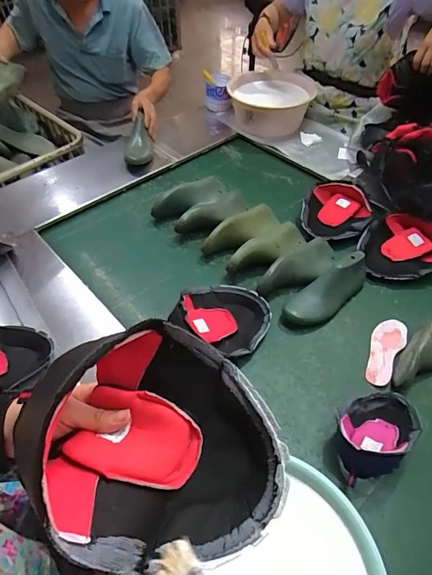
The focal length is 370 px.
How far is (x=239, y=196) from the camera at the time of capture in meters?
1.092

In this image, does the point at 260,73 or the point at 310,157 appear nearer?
the point at 310,157

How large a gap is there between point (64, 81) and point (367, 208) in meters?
1.120

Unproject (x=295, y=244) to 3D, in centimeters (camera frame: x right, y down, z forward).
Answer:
(20.3, -10.9, 95.5)

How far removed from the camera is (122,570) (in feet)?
0.897

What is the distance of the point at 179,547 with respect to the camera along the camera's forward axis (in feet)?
0.995

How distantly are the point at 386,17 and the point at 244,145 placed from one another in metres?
0.602

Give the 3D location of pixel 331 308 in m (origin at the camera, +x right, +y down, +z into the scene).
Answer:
(0.259, 0.046, 0.835)

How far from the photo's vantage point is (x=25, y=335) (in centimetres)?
76.3

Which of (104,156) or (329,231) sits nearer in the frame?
(329,231)

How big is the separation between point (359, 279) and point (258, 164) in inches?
23.13

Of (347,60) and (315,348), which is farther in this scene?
(347,60)

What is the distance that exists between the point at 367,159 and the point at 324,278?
490 mm

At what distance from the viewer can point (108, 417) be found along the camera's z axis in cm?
34.2

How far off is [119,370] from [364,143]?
1.178 m

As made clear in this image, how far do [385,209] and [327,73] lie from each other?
0.653m

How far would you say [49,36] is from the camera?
1.218 m

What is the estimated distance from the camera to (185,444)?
347mm

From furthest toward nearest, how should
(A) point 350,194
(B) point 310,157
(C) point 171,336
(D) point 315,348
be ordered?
(B) point 310,157 > (A) point 350,194 > (D) point 315,348 > (C) point 171,336

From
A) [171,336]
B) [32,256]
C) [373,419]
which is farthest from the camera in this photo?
[32,256]

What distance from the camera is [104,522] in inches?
11.48

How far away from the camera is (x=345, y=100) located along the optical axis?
1397 mm

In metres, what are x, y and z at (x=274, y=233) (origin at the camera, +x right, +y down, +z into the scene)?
(0.150, -0.139, 0.962)
